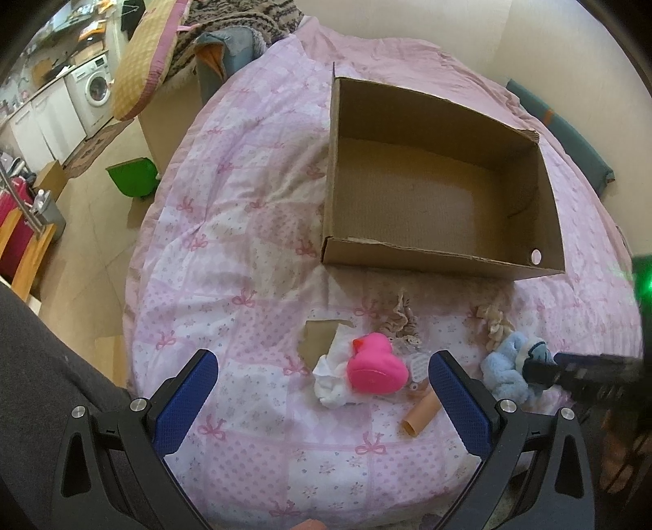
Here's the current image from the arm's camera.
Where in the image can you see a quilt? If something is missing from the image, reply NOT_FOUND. 228,253
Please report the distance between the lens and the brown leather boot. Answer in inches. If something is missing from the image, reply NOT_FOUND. NOT_FOUND
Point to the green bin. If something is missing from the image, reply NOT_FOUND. 131,177
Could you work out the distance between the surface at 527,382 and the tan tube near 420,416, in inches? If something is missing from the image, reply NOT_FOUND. The distance is about 4.5 in.
